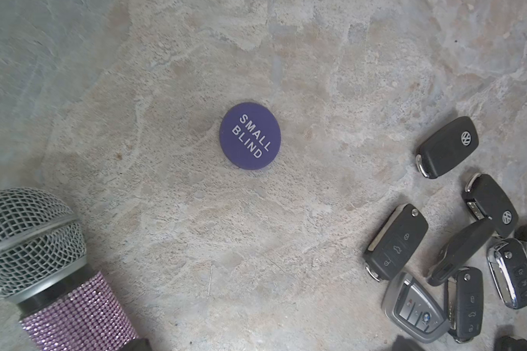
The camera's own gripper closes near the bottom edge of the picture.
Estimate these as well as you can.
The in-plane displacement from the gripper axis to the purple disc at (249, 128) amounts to 0.7 inches left and 1.8 inches up.
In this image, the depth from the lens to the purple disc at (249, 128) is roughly 7.6 inches.
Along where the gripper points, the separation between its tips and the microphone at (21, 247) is 1.5 inches.
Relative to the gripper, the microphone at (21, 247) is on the left.
